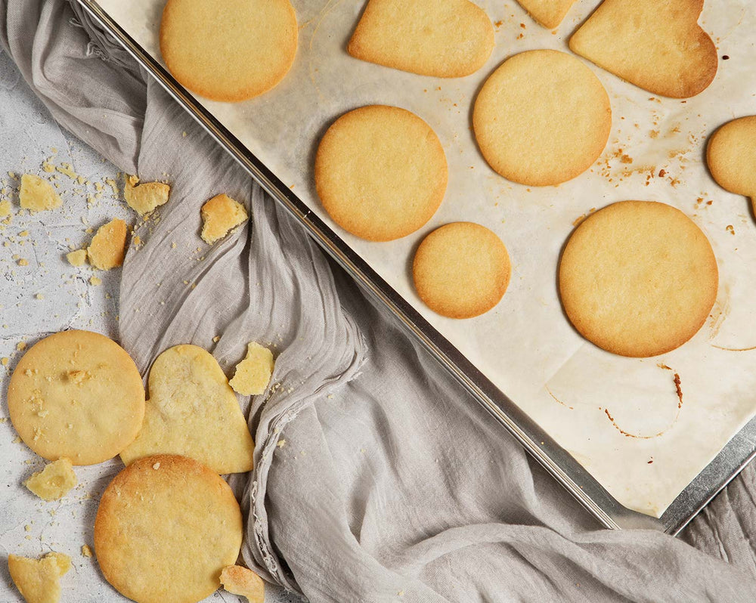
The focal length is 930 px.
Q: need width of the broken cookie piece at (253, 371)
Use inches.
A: About 0.7 inches.
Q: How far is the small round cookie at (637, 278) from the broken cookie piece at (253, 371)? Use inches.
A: Looks like 7.5 inches.
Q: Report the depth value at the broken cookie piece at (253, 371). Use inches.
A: About 18.2 inches from the camera.
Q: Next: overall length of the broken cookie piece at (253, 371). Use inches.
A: It measures roughly 1.0 inches.
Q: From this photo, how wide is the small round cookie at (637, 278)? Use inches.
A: Approximately 2.9 inches.
